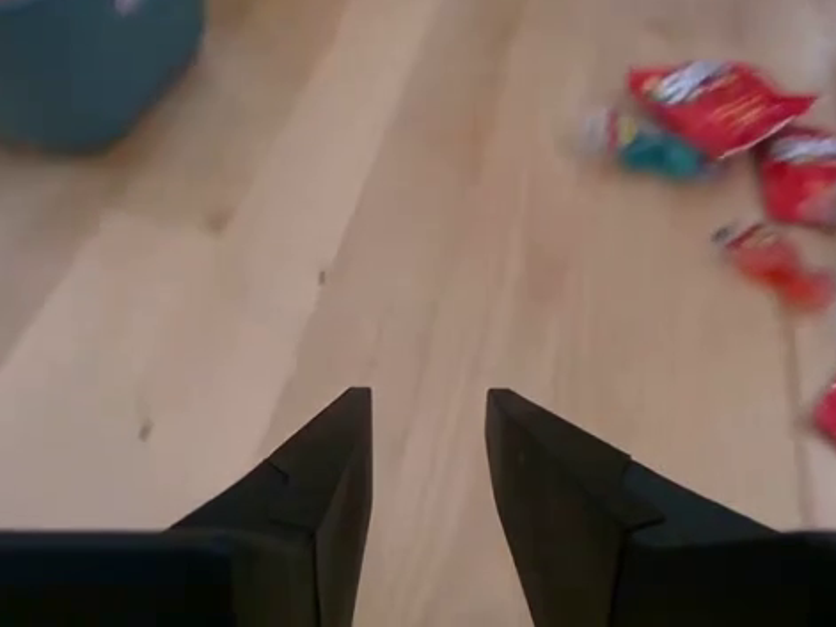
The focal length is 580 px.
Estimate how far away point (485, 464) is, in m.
0.20
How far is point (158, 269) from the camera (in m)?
0.22
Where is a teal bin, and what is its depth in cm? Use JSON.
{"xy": [50, 61], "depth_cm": 19.8}
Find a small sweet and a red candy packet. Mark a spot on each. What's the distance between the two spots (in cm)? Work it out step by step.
Small sweet: at (760, 251), depth ≈ 26.0 cm
Red candy packet: at (712, 100), depth ≈ 28.0 cm
Gap in the image plane ≈ 7.7 cm
Depth gap = 28.0 - 26.0 = 2.0 cm
Distance = sqrt(gap in the image plane^2 + depth gap^2) = sqrt(7.7^2 + 2.0^2) = 8.0 cm
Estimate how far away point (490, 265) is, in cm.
24.2
